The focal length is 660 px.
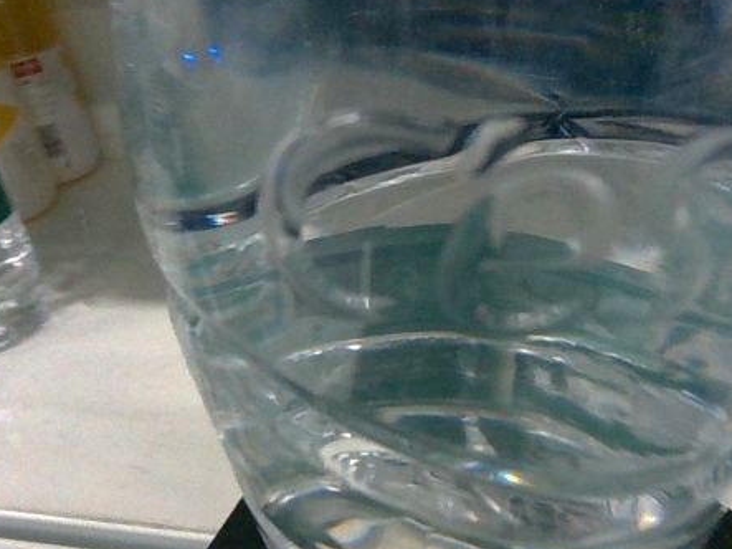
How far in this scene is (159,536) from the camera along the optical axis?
24.6 centimetres

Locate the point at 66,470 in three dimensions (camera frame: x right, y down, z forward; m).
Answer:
(-0.123, 0.081, 0.278)

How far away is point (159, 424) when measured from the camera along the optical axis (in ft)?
0.96

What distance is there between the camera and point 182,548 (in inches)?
9.57

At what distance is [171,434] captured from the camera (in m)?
0.29

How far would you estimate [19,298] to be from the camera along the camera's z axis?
34.5 centimetres

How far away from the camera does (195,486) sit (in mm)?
263

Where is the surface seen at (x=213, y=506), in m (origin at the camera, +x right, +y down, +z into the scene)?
(-0.057, 0.088, 0.253)

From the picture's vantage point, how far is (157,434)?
28.9 cm

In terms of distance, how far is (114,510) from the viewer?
10.16 inches

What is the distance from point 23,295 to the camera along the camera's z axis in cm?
34.8

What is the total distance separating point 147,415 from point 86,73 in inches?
12.82

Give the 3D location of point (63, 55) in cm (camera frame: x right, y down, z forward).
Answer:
(-22.4, -16.3, 49.3)
